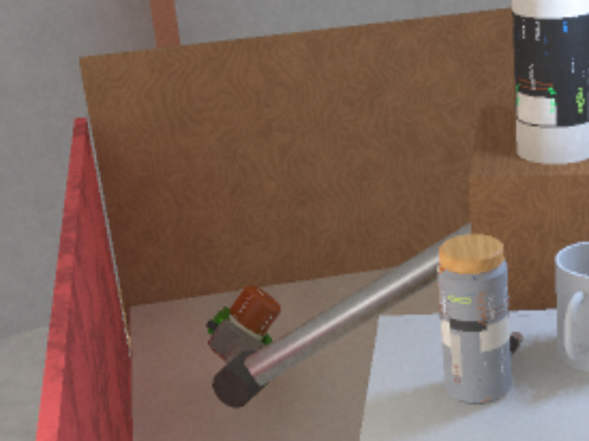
Is it the surface at (x=202, y=283) or the jar at pixel (x=474, y=317) that's closer to the camera? -> The jar at pixel (x=474, y=317).
Guess how far the surface at (x=506, y=414) is from the lens. In m, please. -> 1.08 m.
In terms of distance to the camera, which is greater: the bottle at pixel (x=555, y=18) or the surface at (x=153, y=236)? -> The surface at (x=153, y=236).
How far does the surface at (x=262, y=272) sit from the bottle at pixel (x=555, y=18)? In m, please. -> 1.17 m.
Find the depth of the surface at (x=193, y=298). In m, please. -> 2.30 m.
Calculate the distance from the surface at (x=202, y=283) to the surface at (x=153, y=236). In m, please. -> 0.13 m.
the depth at the surface at (x=163, y=296)? In m, please. -> 2.30 m.
What's the camera's distance to the surface at (x=418, y=300)? In m, please. -> 2.19 m.
